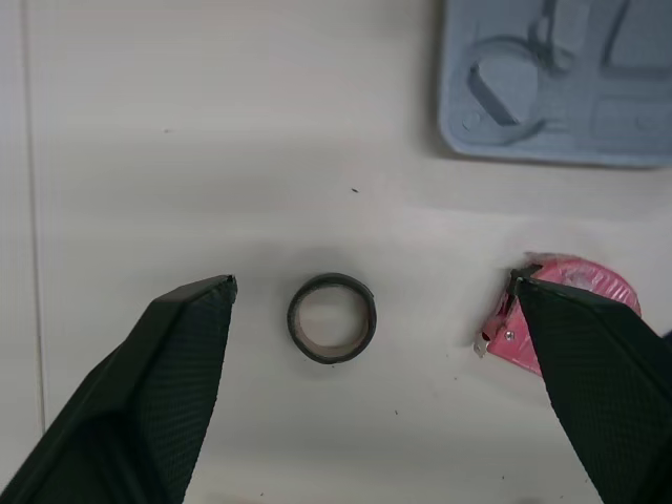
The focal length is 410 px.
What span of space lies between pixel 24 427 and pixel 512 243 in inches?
9.92

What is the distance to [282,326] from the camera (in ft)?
0.614

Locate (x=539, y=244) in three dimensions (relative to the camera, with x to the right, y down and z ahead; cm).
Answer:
(8.7, -0.5, 18.0)

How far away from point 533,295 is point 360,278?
0.097m

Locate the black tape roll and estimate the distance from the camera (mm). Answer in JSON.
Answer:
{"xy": [333, 332], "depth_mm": 188}

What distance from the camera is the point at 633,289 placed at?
0.585 feet

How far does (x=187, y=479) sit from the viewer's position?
0.072 meters

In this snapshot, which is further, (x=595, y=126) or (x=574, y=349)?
(x=595, y=126)

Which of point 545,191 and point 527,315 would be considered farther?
point 545,191

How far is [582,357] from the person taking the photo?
0.076 m

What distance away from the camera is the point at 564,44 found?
6.44 inches

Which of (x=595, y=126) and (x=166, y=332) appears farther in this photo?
(x=595, y=126)

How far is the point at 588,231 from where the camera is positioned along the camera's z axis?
179 mm

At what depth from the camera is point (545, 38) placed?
0.163 m

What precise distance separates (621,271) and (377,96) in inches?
5.17

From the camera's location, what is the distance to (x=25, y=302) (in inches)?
7.65

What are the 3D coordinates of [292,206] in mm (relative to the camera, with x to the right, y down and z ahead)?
(-21, -21, 181)

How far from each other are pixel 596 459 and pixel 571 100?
0.146m
